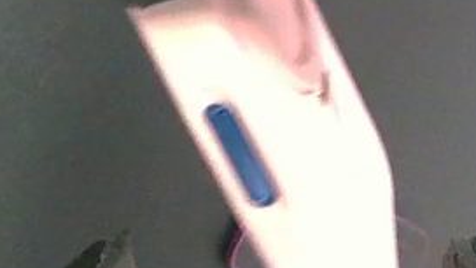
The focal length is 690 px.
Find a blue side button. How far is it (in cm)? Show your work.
Location: (249, 167)
Edges: (214, 104), (269, 204)
Span in the image = √((269 - 214)² + (204 - 104)²) = 114 px
Physical span ≈ 1.8 cm
Depth = focal length × physical span / span in the image = 690 × 1.8 / 114 = 10.9 cm
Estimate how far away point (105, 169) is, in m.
0.31
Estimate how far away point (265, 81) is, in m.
0.11
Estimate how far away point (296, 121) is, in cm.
11.5
